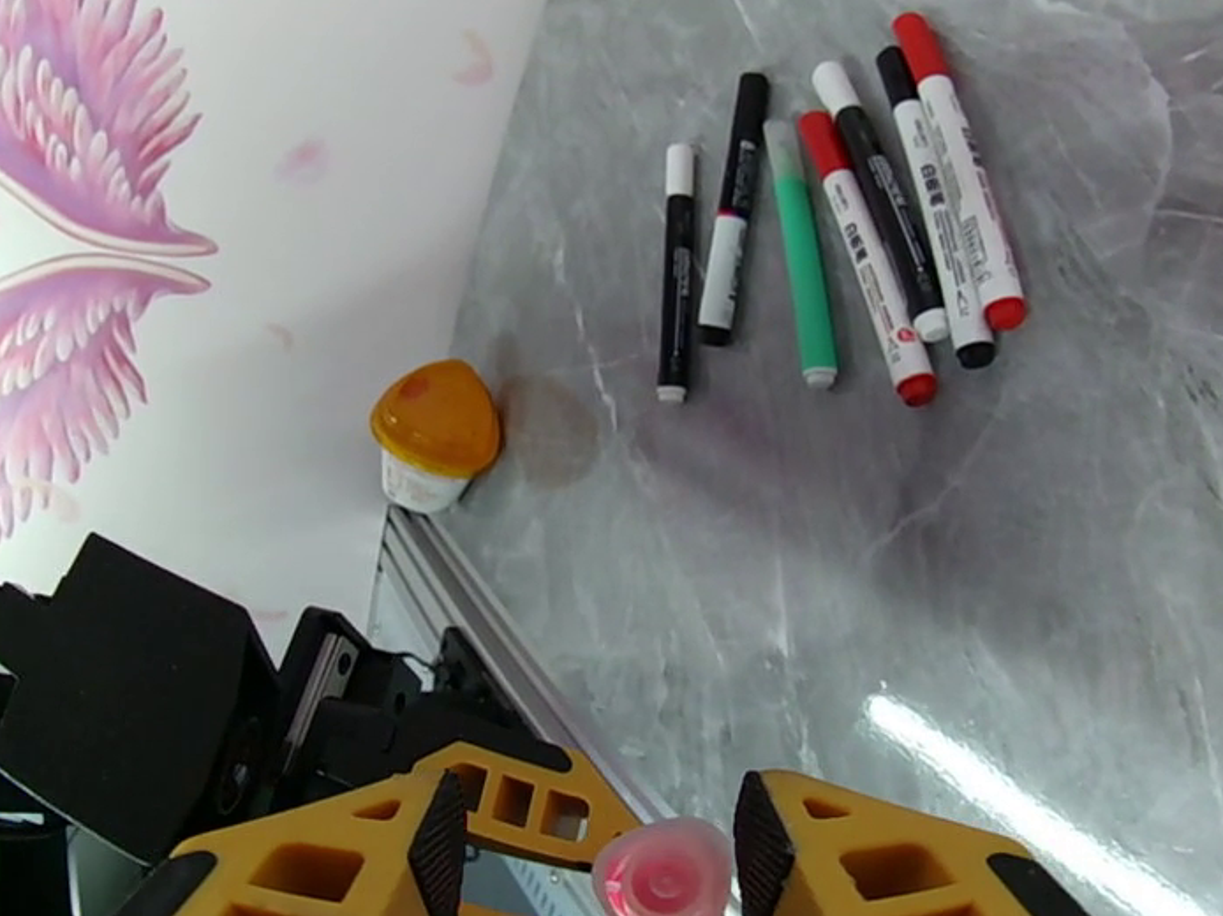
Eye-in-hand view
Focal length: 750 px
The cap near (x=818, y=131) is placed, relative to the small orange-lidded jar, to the right in this shot.
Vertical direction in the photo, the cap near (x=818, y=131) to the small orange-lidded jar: down.
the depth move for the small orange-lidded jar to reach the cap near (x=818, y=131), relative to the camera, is closer
